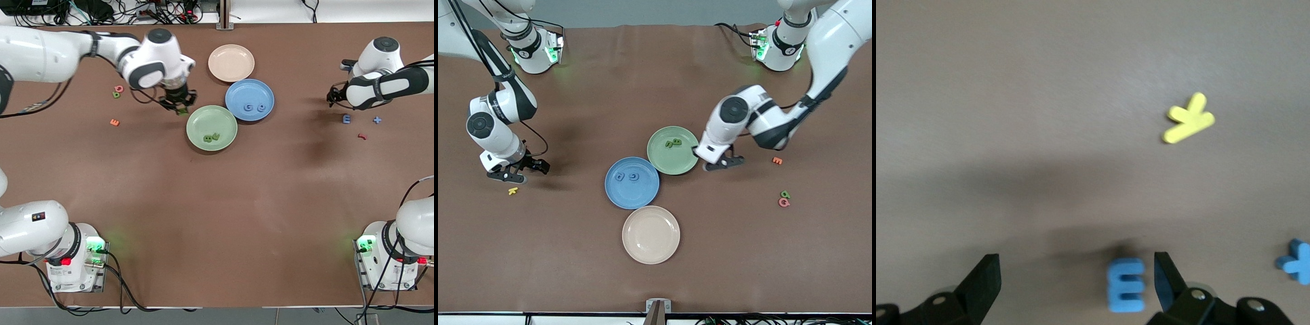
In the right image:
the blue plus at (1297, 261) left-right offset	right by 14.9 centimetres
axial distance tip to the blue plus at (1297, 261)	1.0 centimetres
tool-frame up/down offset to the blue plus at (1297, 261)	down by 0.8 centimetres
